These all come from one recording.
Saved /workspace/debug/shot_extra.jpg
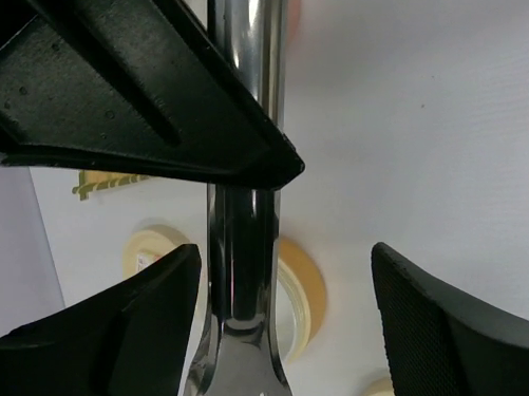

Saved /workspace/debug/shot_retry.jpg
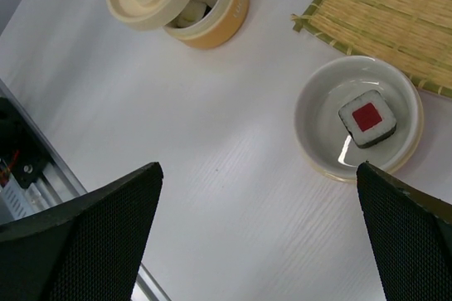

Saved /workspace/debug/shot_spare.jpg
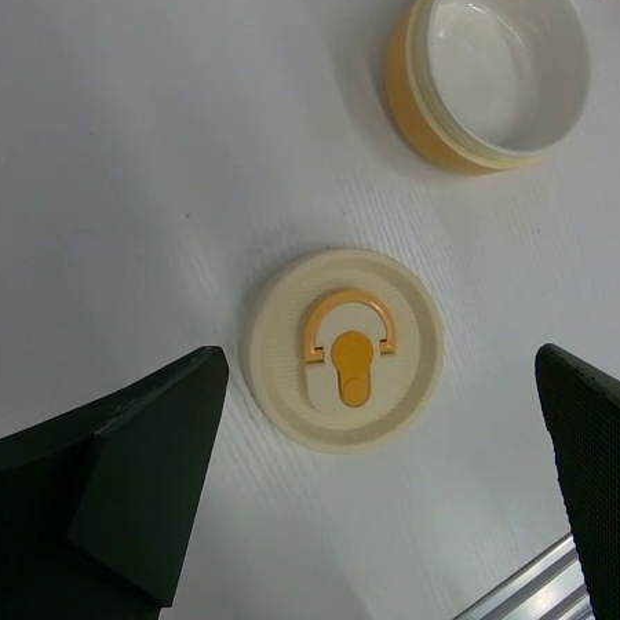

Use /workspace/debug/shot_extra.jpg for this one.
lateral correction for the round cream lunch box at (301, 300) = right
